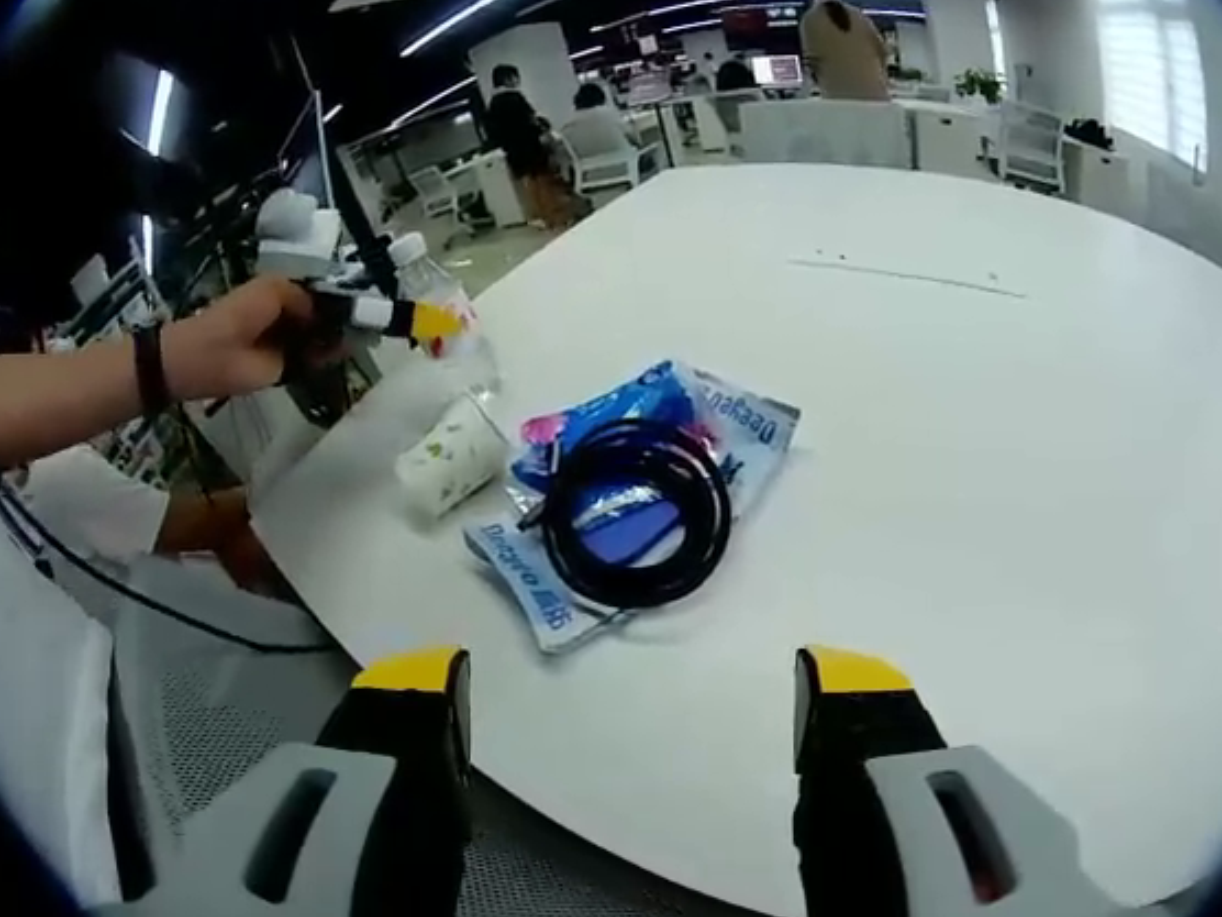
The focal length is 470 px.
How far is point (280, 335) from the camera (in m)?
0.273
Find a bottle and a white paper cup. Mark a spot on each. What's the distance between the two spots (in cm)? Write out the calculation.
Bottle: pixel (425, 282), depth ~ 35.6 cm
White paper cup: pixel (462, 449), depth ~ 31.6 cm
Offset across the image ~ 15.3 cm
Depth offset = 35.6 - 31.6 = 4.0 cm
Straight-line distance = sqrt(offset across the image**2 + depth offset**2) = sqrt(15.3**2 + 4.0**2) = 15.8 cm
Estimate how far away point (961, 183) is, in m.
0.660
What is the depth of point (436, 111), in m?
4.050
